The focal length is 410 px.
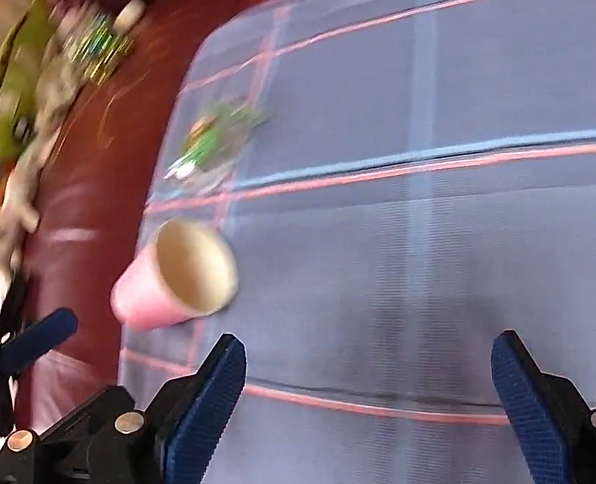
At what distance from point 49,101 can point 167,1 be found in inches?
15.27

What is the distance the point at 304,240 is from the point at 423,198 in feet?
0.28

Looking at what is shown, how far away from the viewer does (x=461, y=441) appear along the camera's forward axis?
17.9 cm

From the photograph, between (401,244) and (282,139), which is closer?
(401,244)

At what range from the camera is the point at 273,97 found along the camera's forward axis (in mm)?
360

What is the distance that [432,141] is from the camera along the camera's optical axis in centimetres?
24.8

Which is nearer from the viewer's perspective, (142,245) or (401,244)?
(401,244)

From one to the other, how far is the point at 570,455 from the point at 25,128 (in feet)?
3.85

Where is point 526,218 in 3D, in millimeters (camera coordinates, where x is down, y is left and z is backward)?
(-12, -122, -196)

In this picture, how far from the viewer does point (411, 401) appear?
0.20 meters

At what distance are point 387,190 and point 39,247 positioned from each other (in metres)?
0.69

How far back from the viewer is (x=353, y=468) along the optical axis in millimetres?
206

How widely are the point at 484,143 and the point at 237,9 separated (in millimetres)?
567

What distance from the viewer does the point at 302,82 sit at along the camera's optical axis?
1.135 feet

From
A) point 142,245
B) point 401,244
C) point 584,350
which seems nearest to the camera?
point 584,350

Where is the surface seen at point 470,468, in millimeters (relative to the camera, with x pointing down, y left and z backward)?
(115, -81, -170)

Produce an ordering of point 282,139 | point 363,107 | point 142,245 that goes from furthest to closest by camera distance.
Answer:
point 142,245 → point 282,139 → point 363,107

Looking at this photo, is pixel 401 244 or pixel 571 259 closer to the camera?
pixel 571 259

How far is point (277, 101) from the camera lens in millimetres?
356

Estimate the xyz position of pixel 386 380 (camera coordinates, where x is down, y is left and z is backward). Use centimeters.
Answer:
(7.6, -4.7, -21.4)

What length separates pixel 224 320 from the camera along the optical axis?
300mm

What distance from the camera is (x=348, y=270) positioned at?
252mm

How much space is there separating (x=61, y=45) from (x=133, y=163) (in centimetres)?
77.6
